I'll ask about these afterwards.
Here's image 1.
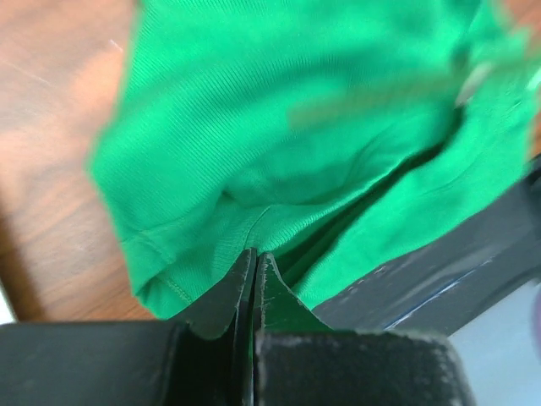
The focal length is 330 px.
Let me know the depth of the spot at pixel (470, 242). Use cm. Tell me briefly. About 28.1 centimetres.
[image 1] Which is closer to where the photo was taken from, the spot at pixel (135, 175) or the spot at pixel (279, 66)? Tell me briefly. Closer: the spot at pixel (135, 175)
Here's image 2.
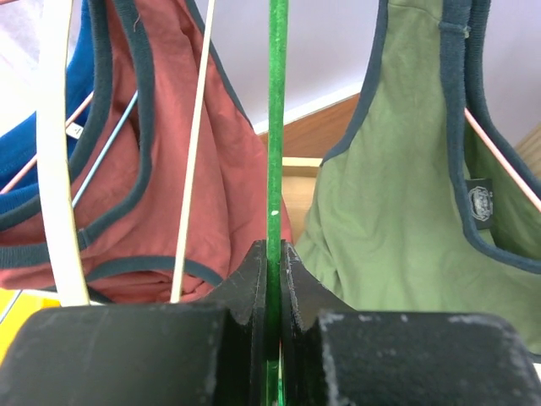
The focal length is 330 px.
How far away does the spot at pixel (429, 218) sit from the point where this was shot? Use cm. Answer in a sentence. The camera is 31.7 centimetres from the spot at pixel (429, 218).
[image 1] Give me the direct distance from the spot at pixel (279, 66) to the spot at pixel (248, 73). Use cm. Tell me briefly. Looks like 2.0 centimetres.
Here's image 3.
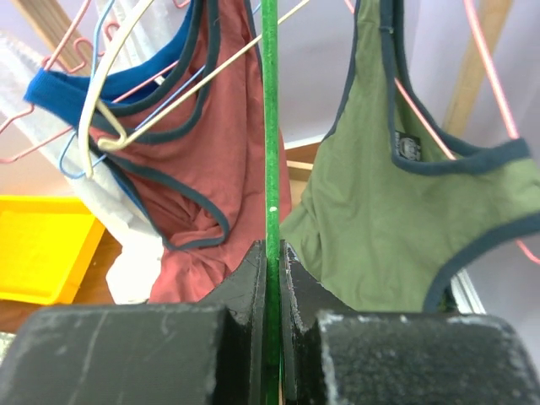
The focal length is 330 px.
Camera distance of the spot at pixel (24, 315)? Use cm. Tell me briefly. 70.5 centimetres from the camera.
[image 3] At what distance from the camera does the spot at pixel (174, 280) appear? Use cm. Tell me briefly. Around 59.9 centimetres.
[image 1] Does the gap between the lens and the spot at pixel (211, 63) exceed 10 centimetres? yes
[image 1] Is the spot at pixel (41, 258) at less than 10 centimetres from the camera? no
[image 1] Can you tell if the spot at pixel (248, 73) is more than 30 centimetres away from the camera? no
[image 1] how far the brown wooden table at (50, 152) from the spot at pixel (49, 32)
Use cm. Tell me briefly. About 6.0 centimetres, straight-line.
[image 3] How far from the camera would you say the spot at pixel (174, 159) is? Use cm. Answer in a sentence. The spot at pixel (174, 159) sits about 48.4 centimetres away.
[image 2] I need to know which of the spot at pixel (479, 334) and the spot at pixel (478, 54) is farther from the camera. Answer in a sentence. The spot at pixel (478, 54) is farther.
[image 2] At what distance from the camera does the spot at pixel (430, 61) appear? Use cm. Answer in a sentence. I'd estimate 21.9 centimetres.
